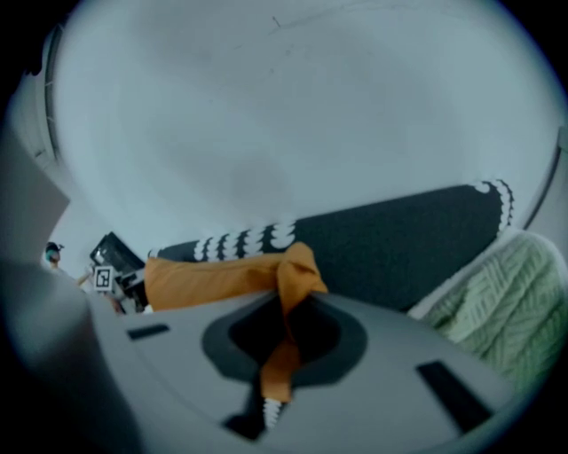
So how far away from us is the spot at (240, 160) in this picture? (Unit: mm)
The spot at (240, 160) sits about 202 mm away.
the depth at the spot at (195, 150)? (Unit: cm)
Looks like 19.7 cm.
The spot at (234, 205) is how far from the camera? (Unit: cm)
It's 26.8 cm away.
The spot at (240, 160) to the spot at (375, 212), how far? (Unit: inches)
My estimate is 9.3 in.
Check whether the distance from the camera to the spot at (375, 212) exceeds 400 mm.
no
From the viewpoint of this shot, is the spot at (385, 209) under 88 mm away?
no
